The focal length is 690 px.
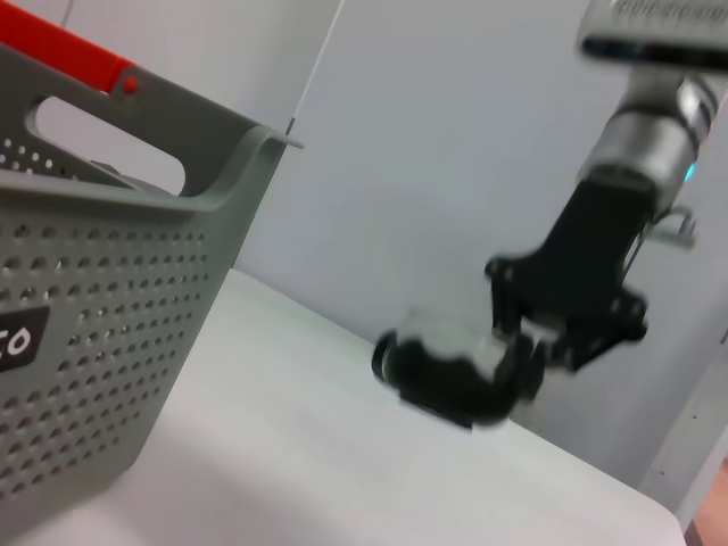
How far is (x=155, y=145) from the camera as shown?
0.39 meters

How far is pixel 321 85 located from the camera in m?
0.85

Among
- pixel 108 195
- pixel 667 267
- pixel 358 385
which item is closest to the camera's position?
pixel 108 195

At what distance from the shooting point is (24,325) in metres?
0.22

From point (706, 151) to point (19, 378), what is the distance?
0.76 metres

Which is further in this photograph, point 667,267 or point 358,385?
point 667,267

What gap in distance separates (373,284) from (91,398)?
601mm

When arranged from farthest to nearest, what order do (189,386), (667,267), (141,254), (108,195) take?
(667,267) > (189,386) > (141,254) > (108,195)

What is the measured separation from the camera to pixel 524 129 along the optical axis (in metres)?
0.80

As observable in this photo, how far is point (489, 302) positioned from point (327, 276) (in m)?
0.20

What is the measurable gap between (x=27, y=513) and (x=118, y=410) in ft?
0.17

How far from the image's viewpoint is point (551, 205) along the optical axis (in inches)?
31.68

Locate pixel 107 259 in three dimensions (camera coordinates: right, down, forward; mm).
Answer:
(-86, -6, 240)

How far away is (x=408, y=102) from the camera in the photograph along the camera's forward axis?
832 mm

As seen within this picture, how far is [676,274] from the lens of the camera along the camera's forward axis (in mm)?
794

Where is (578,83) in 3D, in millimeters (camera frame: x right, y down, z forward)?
(250, -219, 786)

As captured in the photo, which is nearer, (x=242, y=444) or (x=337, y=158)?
(x=242, y=444)

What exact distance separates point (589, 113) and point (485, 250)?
19.2 cm

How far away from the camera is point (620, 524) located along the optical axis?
619 mm

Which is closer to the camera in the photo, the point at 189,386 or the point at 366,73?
the point at 189,386

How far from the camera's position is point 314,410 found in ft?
1.84

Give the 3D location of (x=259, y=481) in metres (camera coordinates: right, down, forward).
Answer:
(-0.057, 0.121, 0.414)

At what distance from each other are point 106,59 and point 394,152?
1.577ft
